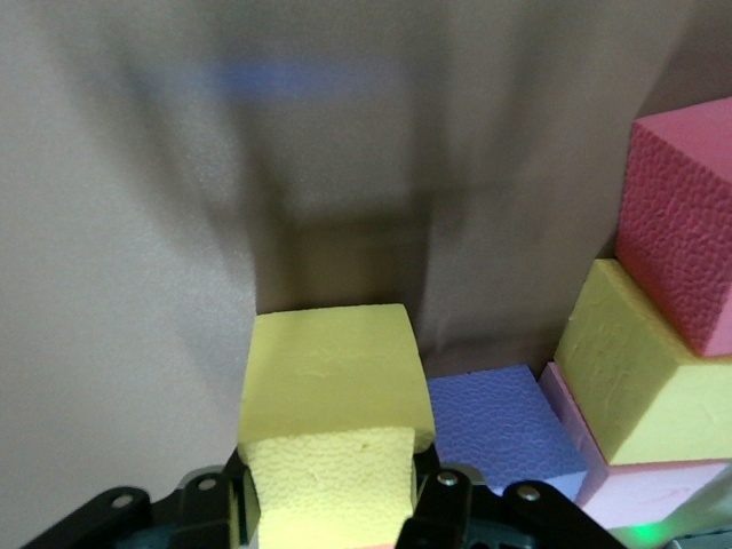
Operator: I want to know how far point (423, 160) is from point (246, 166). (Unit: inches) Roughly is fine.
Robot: 2 in
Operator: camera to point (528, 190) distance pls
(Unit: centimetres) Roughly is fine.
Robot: 16 cm
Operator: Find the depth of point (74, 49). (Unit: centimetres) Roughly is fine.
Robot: 11 cm
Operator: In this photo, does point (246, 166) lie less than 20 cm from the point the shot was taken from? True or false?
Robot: true
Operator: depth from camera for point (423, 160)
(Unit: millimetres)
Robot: 146 mm
